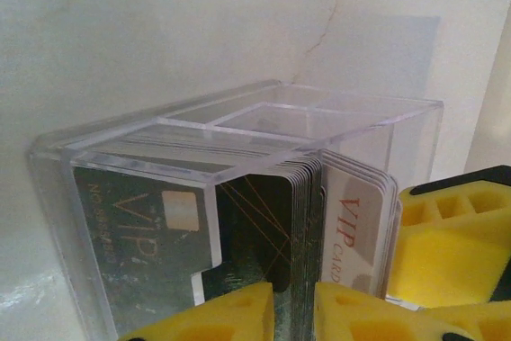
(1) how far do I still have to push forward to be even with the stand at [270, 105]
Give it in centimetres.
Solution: 7.3 cm.
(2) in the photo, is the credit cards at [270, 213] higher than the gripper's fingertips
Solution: Yes.
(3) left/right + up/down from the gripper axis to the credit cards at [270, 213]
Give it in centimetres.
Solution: Left: 0.6 cm, up: 2.3 cm.
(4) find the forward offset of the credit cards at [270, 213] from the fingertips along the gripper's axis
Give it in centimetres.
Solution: 0.5 cm.
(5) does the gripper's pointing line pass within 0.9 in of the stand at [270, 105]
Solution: No.
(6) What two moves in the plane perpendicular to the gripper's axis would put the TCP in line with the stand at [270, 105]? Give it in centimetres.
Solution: Left: 1.0 cm, up: 3.2 cm.
